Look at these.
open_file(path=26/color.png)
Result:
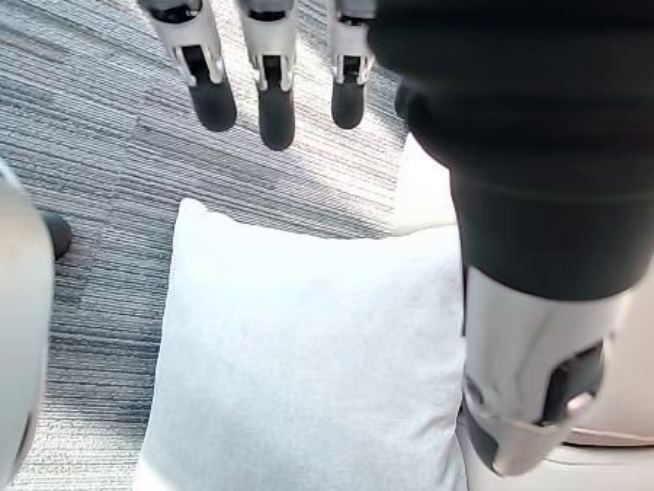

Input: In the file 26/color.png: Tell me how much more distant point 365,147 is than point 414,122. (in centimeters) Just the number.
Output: 66.3
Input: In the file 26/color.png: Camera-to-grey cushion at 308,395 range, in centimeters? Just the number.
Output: 41.4
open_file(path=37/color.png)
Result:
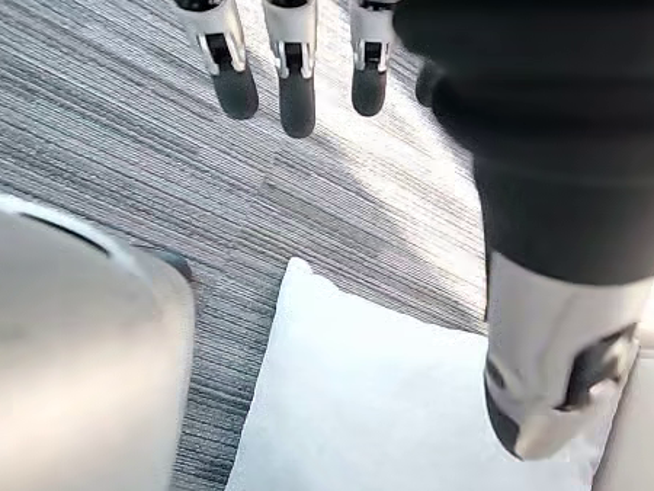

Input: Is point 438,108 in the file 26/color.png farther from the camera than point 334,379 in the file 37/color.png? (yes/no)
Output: No
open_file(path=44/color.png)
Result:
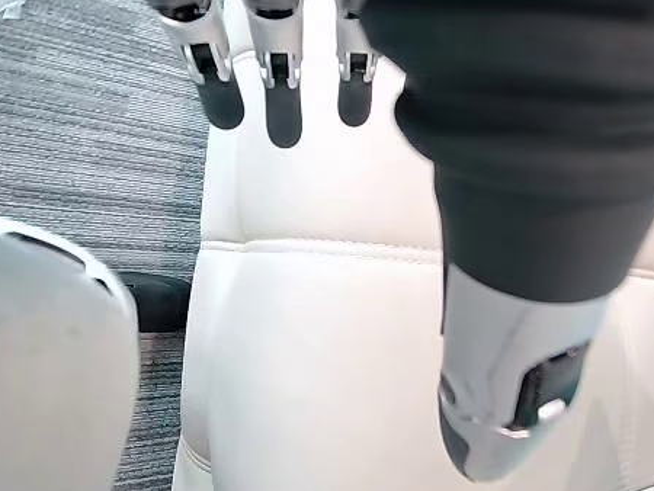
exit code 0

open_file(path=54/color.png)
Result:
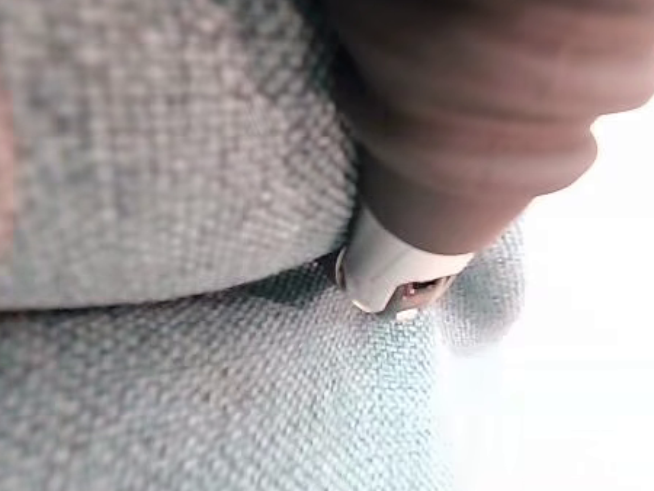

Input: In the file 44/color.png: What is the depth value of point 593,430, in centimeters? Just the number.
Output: 34.4
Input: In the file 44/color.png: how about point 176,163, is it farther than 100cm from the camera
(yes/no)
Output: No
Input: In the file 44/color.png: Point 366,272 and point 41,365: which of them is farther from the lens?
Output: point 366,272
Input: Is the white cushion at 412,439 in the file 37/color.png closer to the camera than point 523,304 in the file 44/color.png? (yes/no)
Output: No
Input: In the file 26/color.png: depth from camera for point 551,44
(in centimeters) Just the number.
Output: 4.6
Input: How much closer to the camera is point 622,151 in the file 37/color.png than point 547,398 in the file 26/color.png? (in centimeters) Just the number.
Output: 2.8
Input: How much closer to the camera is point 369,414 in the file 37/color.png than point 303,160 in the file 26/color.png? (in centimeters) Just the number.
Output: 25.3
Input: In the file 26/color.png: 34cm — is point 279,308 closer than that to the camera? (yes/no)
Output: No
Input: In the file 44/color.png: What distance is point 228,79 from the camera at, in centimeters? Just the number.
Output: 15.2
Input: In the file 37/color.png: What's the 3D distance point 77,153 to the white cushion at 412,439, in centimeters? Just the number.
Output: 45.0
